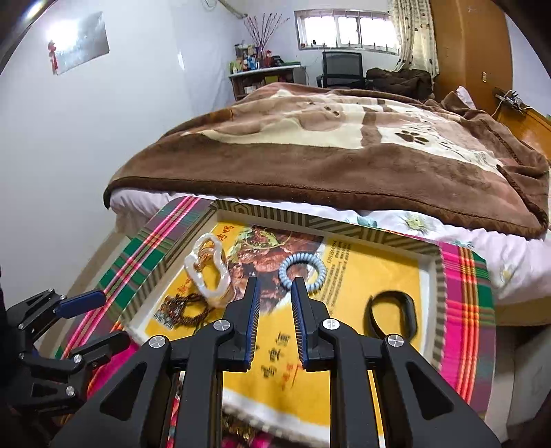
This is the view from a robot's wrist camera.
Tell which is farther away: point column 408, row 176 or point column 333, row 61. Point column 333, row 61.
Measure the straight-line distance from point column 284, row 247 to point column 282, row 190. About 7.3 inches.
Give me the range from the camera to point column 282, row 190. About 16.8 inches.
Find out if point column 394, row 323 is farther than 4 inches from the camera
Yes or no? Yes.
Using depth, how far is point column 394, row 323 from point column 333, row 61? About 95.6 inches.
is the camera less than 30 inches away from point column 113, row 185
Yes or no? Yes.
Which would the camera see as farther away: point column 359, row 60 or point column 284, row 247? Point column 359, row 60.
